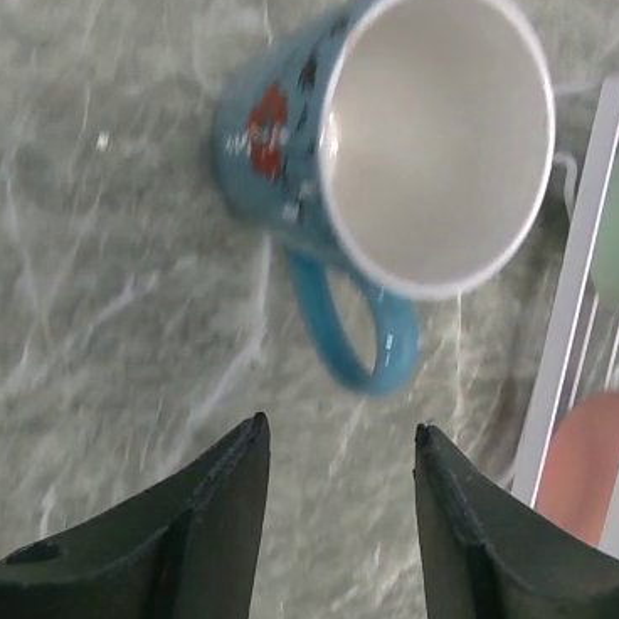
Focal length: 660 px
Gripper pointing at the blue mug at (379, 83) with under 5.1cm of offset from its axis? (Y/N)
Y

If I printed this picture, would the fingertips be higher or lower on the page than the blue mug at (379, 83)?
lower

